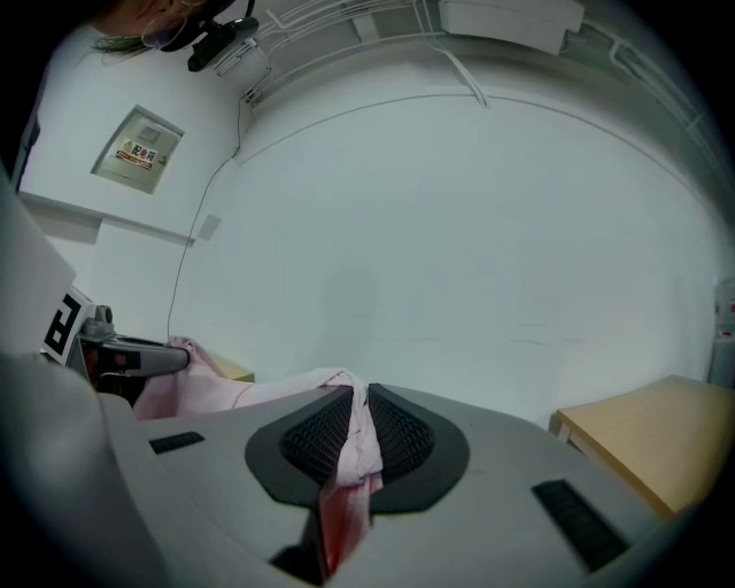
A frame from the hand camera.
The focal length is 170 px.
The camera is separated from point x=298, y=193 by 67.4 cm.
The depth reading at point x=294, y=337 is 63.8 cm.
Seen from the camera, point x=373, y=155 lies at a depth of 57.1 cm.
